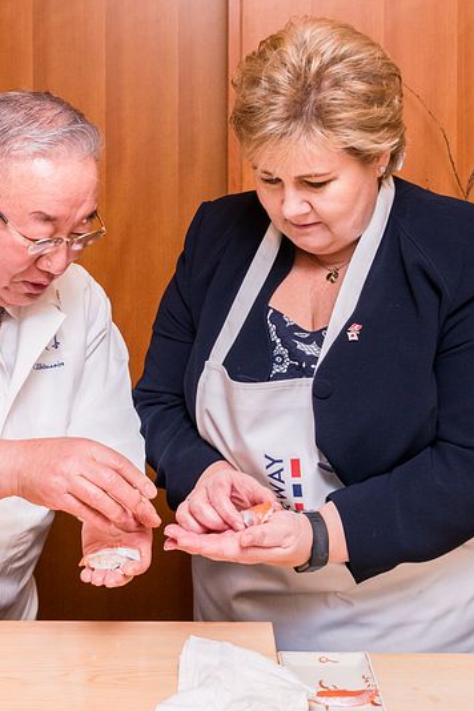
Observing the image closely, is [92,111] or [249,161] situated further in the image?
[92,111]

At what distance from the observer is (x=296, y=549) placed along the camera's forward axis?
1.70 metres

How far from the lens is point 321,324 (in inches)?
76.7

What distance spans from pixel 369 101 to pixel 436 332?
38 cm

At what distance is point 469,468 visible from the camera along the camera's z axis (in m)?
1.78

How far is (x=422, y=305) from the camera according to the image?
5.96ft

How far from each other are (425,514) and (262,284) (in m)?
0.51

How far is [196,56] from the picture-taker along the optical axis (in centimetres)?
345

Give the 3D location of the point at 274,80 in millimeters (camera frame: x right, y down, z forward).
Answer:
(58, -429, 1738)

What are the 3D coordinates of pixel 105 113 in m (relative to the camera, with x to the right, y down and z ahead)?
(-0.41, -0.76, 3.45)

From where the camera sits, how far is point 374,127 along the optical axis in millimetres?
1749

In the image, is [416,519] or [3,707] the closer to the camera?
[3,707]

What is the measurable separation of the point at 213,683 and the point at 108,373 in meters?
0.75

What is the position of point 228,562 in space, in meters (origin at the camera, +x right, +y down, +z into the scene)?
(-0.02, 0.38, 2.02)

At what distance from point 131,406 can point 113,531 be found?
0.39m

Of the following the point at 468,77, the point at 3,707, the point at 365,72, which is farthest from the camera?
the point at 468,77

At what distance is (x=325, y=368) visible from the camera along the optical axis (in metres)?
1.84

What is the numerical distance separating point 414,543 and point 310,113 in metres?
0.69

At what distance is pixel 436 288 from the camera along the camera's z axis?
5.99ft

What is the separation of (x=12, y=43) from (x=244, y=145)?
73.5 inches

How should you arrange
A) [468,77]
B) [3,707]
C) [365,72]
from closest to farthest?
[3,707] < [365,72] < [468,77]

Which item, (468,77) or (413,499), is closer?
(413,499)

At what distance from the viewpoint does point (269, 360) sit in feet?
6.37
